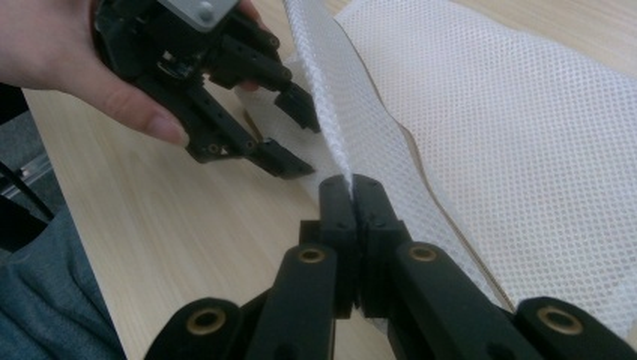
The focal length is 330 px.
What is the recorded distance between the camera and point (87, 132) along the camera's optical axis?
30.3cm

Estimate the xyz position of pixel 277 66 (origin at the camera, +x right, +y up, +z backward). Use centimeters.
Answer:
(-2.7, 7.5, -21.6)

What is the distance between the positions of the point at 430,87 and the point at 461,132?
4.5cm

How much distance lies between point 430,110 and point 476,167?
55 millimetres

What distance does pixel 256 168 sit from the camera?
0.823 feet

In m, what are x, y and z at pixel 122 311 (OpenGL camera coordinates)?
(-0.134, -0.090, -0.222)

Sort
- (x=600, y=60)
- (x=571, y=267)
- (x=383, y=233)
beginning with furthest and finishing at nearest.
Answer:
1. (x=600, y=60)
2. (x=571, y=267)
3. (x=383, y=233)

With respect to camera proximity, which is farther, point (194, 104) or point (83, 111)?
point (83, 111)

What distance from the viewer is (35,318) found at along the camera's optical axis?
0.882ft

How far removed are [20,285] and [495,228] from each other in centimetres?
37.7

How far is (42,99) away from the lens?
0.336 metres

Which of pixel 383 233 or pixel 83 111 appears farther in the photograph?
pixel 83 111

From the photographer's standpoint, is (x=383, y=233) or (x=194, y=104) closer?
(x=383, y=233)

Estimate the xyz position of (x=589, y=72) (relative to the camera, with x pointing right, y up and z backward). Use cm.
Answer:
(19.0, 7.5, -22.7)

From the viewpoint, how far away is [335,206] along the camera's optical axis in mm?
90

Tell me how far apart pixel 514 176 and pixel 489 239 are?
0.047 meters

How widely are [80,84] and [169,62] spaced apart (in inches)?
1.67

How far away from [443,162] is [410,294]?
177mm

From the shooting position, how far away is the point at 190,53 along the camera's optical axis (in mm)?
171

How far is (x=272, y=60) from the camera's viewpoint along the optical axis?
21.5 centimetres

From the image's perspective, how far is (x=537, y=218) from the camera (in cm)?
19.3

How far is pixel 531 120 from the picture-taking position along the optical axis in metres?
0.222

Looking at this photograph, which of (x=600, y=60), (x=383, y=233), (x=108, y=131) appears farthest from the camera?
(x=108, y=131)
